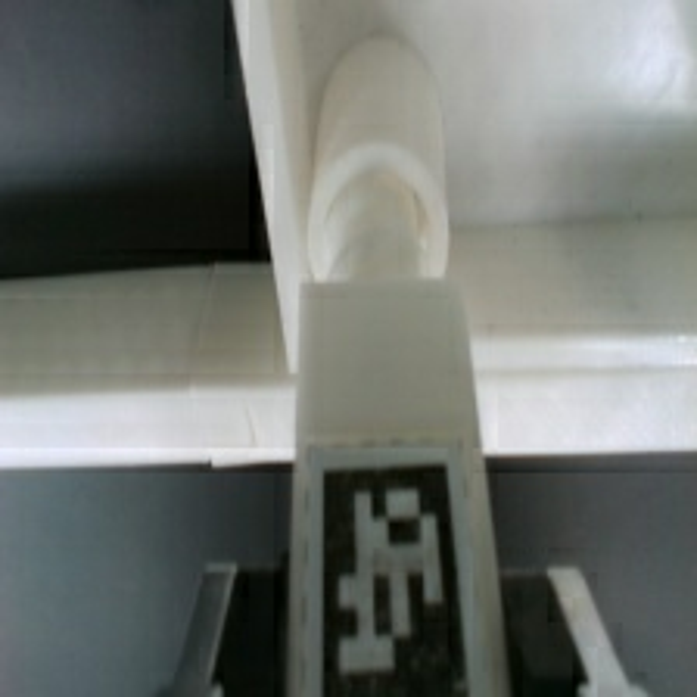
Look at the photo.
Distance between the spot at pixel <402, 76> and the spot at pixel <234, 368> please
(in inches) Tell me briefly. Somewhere around 2.7 inches.
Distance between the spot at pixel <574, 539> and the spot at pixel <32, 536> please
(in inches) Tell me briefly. Somewhere around 10.3 inches.
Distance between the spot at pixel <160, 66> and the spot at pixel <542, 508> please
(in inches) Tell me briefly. Somewhere around 6.9 inches.
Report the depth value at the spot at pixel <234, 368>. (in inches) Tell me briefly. Approximately 5.7 inches.
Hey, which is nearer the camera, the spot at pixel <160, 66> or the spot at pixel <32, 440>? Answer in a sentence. That would be the spot at pixel <160, 66>.
